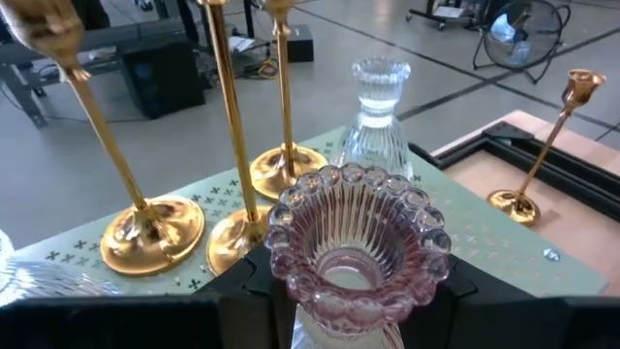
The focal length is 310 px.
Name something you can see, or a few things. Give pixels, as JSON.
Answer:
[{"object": "pink ribbed glass holder", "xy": [357, 246]}]

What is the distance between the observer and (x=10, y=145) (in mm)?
2012

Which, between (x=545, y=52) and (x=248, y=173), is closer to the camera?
(x=248, y=173)

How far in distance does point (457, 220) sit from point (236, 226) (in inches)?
6.12

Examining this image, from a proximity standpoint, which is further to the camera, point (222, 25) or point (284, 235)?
point (222, 25)

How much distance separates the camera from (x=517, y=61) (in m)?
2.764

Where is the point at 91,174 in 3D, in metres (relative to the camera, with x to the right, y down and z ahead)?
(-1.278, -0.021, 1.795)

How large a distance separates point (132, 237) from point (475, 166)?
50.0 cm

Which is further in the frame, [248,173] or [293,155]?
[293,155]

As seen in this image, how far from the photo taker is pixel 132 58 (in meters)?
2.033

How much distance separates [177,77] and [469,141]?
2211mm

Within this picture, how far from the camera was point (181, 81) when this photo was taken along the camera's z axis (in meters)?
2.275

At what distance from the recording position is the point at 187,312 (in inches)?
1.38

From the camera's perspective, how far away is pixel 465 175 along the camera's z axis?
497 mm

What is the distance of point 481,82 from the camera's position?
263.2 cm

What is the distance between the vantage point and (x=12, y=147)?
1.992 metres

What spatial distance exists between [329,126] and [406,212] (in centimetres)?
209.5

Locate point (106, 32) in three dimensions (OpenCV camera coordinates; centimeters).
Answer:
(-141.9, -99.6, 213.0)
